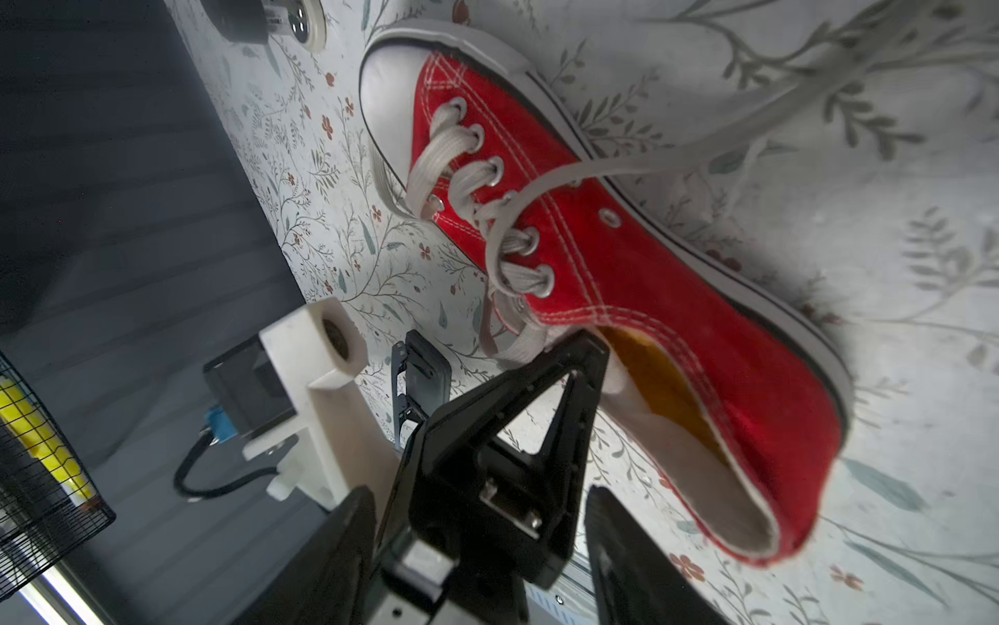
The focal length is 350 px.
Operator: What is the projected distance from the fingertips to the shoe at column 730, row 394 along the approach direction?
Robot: 0.019 metres.
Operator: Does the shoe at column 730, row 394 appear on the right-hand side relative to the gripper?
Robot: Yes.
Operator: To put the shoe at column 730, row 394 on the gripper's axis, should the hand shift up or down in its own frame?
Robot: Up.
